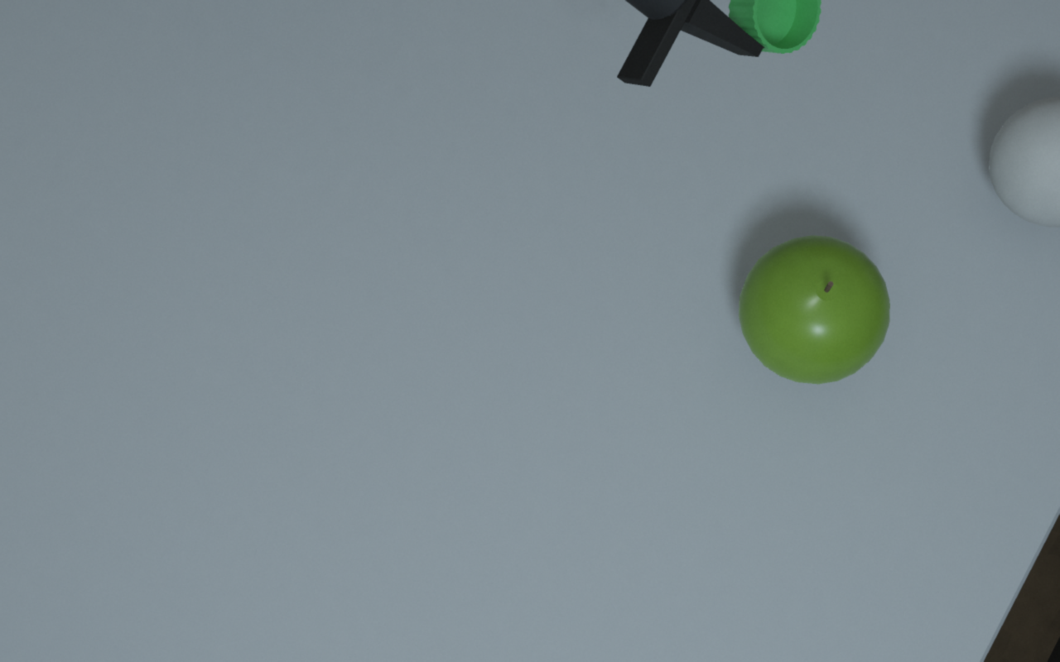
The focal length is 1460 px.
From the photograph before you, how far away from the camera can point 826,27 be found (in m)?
0.809

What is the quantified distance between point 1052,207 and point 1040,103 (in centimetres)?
5.4

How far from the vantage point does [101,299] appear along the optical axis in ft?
2.527

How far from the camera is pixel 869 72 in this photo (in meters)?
0.801

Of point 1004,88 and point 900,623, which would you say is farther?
point 1004,88

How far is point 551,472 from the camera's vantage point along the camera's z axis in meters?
0.744

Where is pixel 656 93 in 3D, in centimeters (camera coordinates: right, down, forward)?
(6.9, -13.0, 79.9)

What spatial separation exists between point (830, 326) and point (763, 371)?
2.74 inches

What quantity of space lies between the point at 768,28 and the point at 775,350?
0.154 metres

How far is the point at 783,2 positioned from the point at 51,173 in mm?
399

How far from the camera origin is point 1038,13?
0.810 m

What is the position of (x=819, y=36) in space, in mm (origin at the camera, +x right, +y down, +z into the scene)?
(160, -163, 807)

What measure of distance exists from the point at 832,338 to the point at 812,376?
0.026 meters

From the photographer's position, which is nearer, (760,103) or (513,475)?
(513,475)

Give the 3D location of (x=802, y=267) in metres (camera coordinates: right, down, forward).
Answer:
(0.131, -0.030, 0.703)

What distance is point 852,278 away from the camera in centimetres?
70.1

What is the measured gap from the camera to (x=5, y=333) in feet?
2.513

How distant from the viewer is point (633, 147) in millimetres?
791

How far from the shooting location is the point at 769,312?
705 millimetres

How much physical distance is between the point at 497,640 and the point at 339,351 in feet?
0.556

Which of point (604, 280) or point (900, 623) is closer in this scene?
point (900, 623)
